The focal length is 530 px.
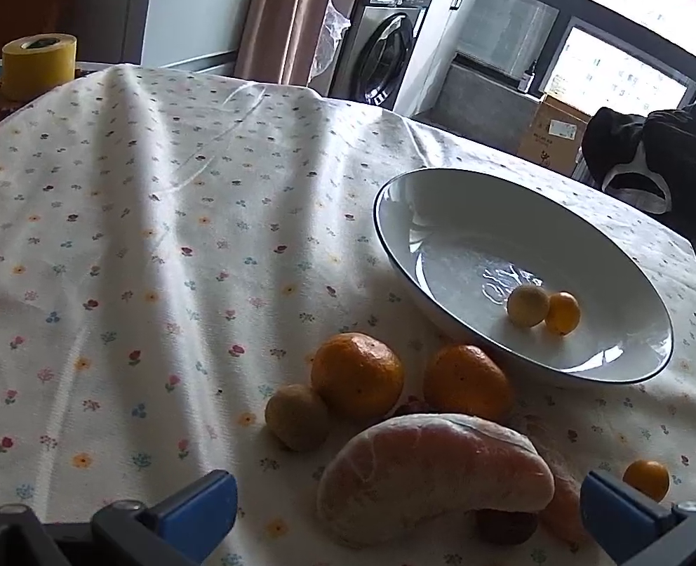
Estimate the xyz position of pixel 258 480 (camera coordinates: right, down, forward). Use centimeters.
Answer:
(-3.7, 7.7, 19.4)

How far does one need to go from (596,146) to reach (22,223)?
4.110ft

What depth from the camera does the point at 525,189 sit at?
0.388m

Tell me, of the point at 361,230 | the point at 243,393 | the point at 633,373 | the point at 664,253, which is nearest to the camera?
the point at 243,393

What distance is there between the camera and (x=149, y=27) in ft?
2.891

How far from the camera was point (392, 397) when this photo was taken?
0.710 ft

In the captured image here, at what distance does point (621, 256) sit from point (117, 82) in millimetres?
483

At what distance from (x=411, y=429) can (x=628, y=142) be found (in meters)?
1.220

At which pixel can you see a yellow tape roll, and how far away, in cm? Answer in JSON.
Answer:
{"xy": [38, 65], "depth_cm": 40.7}

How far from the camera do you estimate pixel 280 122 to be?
471mm

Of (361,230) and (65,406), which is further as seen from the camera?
(361,230)

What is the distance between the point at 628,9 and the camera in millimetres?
2205

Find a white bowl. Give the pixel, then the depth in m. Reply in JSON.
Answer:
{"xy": [628, 274], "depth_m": 0.346}

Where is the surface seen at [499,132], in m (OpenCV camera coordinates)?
(0.817, -0.853, 2.730)

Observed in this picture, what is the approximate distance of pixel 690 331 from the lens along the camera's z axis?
1.218 feet

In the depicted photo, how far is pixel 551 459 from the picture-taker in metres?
0.208

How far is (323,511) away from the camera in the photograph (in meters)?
0.183

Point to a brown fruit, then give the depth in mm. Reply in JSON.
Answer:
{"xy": [297, 416], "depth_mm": 202}

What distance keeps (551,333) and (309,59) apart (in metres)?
1.226

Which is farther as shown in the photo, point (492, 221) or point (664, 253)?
point (664, 253)
